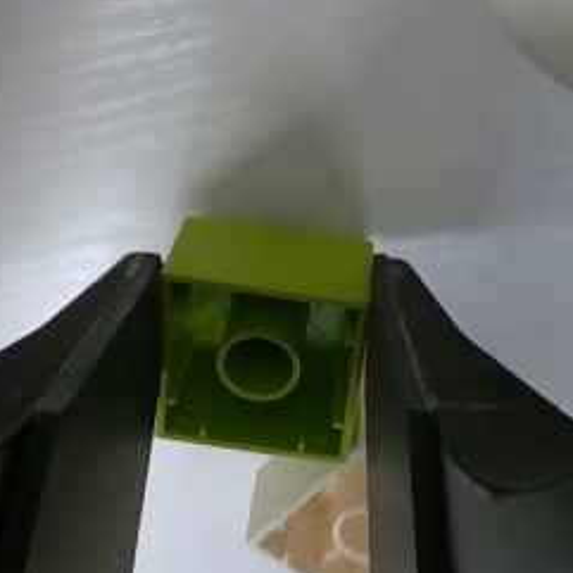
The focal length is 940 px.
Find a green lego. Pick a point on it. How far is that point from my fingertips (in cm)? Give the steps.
Where the fingertips would meet: at (249, 282), depth ≈ 14.9 cm
Green lego: at (265, 300), depth ≈ 14.4 cm
Ahead = object depth - fingertip depth = 14.4 - 14.9 = -0.5 cm
Right of the fingertips ≈ 0.3 cm
Down from the fingertips ≈ 0.2 cm
Total distance = √(ahead² + right² + down²) = √((-0.5)² + 0.3² + 0.2²) = 0.6 cm
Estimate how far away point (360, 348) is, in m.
0.142
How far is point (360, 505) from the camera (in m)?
0.161
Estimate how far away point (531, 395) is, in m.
0.091
